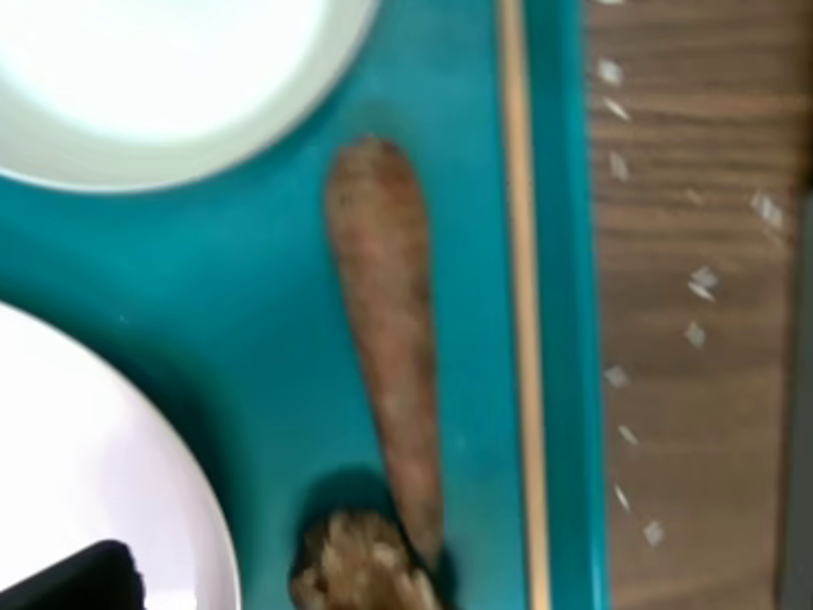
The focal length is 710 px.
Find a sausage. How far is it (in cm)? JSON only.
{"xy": [374, 202], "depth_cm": 18.1}
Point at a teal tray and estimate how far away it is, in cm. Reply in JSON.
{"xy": [180, 276], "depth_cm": 19.9}
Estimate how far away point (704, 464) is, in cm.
24.3
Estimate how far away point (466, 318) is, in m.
0.216
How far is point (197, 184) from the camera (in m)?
0.195
